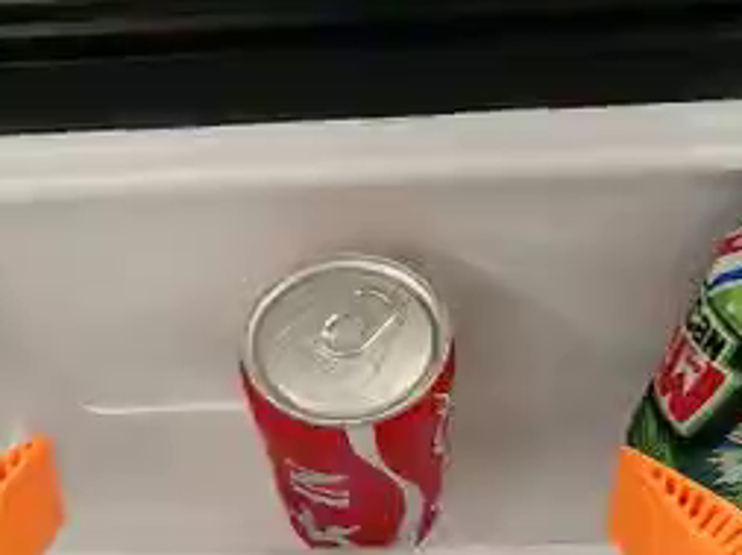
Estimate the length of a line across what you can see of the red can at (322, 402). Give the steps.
Physical size ≈ 5.0 cm
Edge pixels: (250, 402), (450, 402)
Apparent size = 450 - 250 = 200 px
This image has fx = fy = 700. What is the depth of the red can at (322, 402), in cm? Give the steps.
Depth = focal length · physical size / apparent size = 700 · 5.0 / 200 = 17.5 cm
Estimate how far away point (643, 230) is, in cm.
19.8
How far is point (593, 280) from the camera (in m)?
0.214
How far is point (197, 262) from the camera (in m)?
0.211
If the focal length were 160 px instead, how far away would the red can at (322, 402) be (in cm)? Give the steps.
Depth = focal length · physical size / apparent size = 160 · 5.0 / 200 = 4.0 cm
